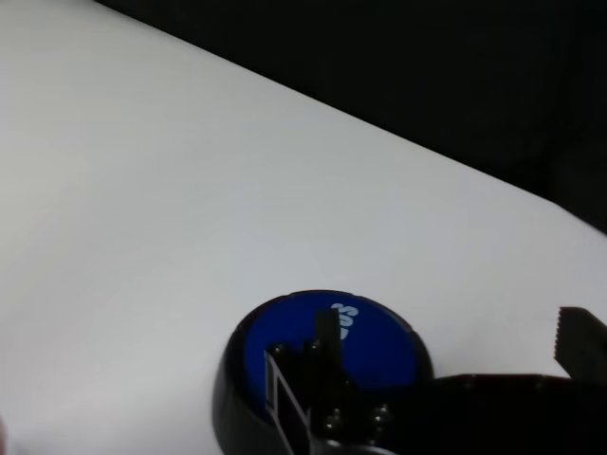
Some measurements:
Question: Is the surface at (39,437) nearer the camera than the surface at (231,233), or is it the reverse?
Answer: surface at (39,437)

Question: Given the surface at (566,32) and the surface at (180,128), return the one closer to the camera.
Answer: surface at (566,32)

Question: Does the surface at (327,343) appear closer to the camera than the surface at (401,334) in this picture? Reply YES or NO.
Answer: YES.

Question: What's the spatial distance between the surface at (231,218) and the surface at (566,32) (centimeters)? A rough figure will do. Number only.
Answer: 23

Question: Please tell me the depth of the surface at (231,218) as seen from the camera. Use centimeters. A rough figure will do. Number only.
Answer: 34

